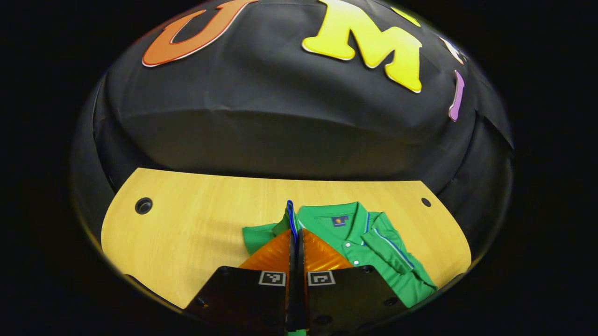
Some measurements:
- pixel 194,129 range from camera: 24.3 centimeters
- true distance pixel 239,81 to pixel 363,207: 39.3 centimeters
- distant one of pixel 275,273, pixel 298,177: Pixel 298,177
